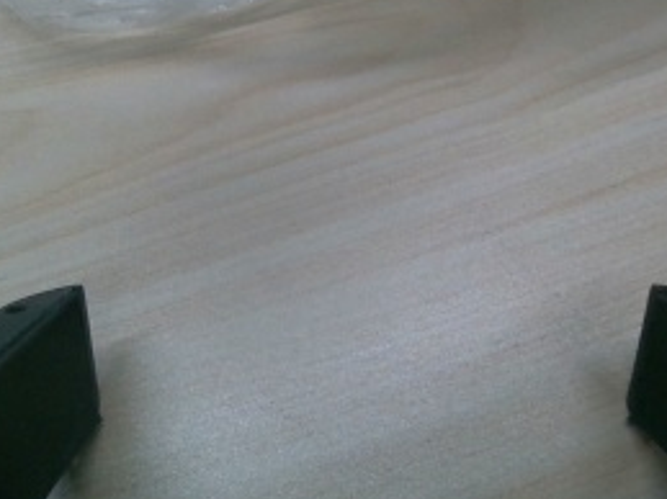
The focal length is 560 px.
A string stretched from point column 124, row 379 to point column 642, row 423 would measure 9.0 centimeters.
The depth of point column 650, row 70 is 14.2 centimeters.
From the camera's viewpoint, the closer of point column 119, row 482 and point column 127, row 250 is point column 119, row 482.
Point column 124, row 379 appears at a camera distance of 10.0 centimeters.
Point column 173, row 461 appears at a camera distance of 9.3 centimeters.
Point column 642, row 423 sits 9.3 centimeters from the camera.
